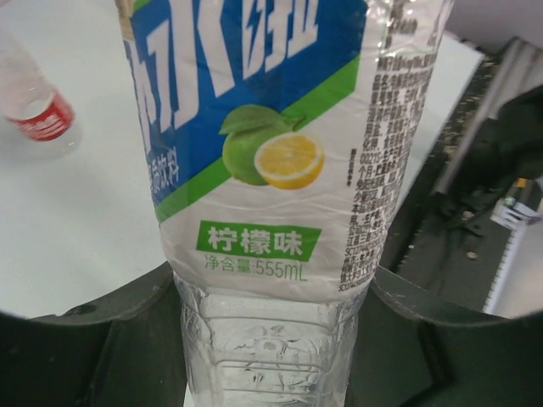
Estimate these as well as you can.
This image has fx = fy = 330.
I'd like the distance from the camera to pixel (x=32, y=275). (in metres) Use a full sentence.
The camera is separated from pixel (x=32, y=275) by 0.396 m.
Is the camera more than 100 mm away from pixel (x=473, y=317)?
no
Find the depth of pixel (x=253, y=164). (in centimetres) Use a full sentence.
The depth of pixel (x=253, y=164) is 7.0 cm.
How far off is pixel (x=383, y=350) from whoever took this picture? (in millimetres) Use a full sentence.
Pixel (x=383, y=350) sits 83 mm from the camera.
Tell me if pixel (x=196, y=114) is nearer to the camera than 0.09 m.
yes
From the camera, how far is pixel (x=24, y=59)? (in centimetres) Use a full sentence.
The depth of pixel (x=24, y=59) is 34.0 cm.
